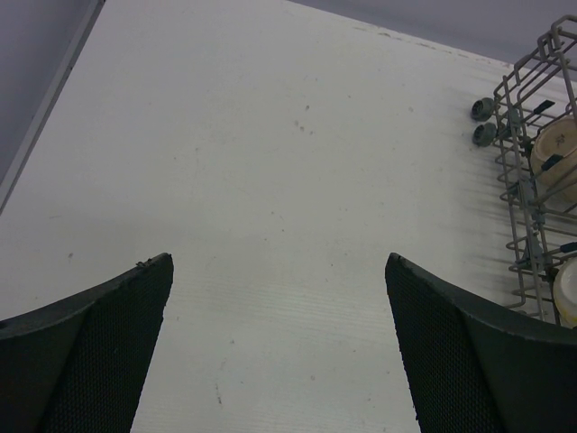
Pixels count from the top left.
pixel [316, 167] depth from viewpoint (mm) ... 462
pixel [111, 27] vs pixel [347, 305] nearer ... pixel [347, 305]
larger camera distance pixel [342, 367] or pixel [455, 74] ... pixel [455, 74]
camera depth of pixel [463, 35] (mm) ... 602
